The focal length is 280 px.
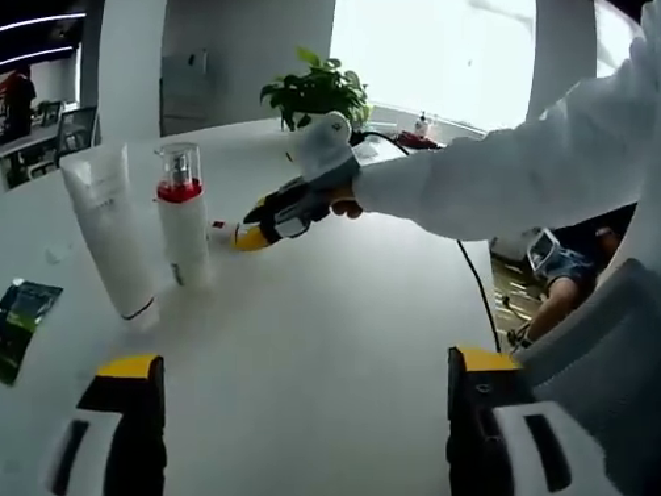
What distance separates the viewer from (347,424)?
0.196 meters

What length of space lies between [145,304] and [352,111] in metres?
0.908

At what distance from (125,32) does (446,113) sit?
2992 millimetres

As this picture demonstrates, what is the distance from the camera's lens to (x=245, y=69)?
2283 millimetres

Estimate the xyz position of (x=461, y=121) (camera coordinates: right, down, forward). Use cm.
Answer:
(112.8, -102.5, 197.0)

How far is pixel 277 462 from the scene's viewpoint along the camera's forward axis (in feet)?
0.521

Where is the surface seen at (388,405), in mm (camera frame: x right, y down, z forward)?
(53, 140, 214)

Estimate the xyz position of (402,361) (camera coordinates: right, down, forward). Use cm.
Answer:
(7.4, 11.4, 25.8)

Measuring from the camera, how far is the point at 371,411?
0.208m

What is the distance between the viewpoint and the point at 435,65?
182.2 cm

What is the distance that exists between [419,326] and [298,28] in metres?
2.696

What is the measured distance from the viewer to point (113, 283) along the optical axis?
179mm

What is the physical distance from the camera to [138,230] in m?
0.368

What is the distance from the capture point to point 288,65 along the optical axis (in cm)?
215.9

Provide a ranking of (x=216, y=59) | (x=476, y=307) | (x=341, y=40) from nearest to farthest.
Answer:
(x=476, y=307) → (x=341, y=40) → (x=216, y=59)

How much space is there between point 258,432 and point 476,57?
2551mm

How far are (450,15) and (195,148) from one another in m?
2.499

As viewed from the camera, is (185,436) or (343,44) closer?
(185,436)

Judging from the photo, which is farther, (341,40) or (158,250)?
(341,40)

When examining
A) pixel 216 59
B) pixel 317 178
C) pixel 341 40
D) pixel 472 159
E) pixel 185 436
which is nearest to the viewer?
pixel 185 436

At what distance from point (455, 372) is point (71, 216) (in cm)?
61.7

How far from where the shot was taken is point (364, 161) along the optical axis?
89.0 cm

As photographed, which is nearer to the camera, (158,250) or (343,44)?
(158,250)
